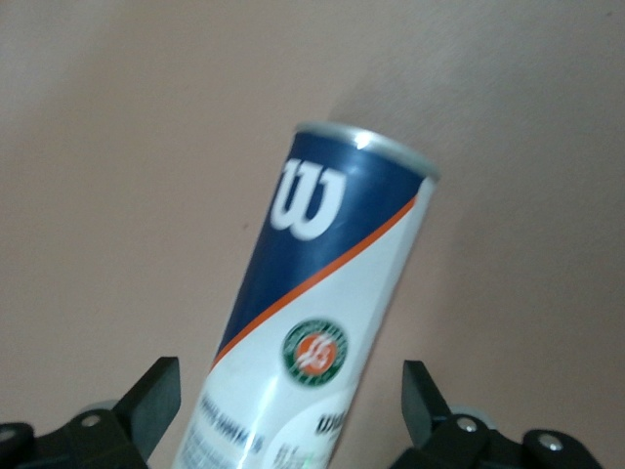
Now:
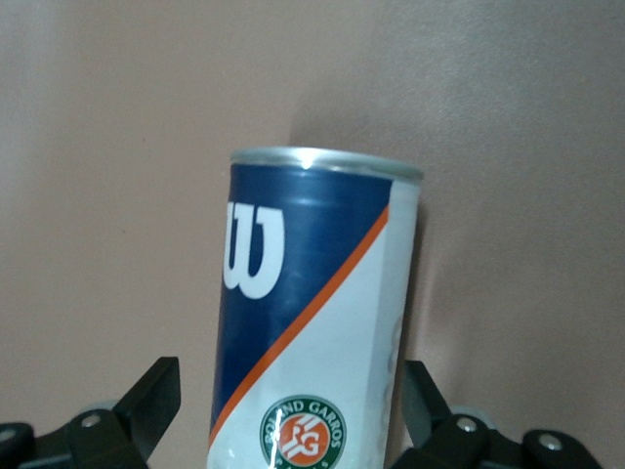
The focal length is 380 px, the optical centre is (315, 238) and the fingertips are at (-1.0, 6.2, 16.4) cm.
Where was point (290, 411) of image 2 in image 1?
[312, 329]
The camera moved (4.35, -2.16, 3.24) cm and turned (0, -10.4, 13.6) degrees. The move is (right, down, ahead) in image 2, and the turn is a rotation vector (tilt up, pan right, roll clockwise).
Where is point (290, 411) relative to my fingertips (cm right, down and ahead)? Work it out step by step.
Match in image 1: (312, 329)
Lens distortion: small
With the camera's turn undone = (312, 329) rotated by (0, 10.4, -13.6) degrees = (403, 321)
Parallax in x = 403 − 290 = 113 px
Pixels from centre = 403 − 315 = 88 px
Depth = (focal length × move right − pixels from centre × move ahead) / parallax = (380 × 4.35 − 88 × 3.24) / 113 = (1653 − 285.12) / 113 = 1367.88 / 113 = 12.1 cm
Right of the camera = (x − centre x) × depth / focal length = (290 − 315) × 12.1 / 380 = -0.8 cm
Down from the camera = (y − centre y) × depth / focal length = (411 − 238) × 12.1 / 380 = 5.5 cm
Offset = (right, down, depth) − fingertips = (-0.8, 5.5, 12.1) − (-1.0, 6.2, 16.4) = (0.2, -0.7, -4.3) cm
Is that point where the fingertips would close? maybe
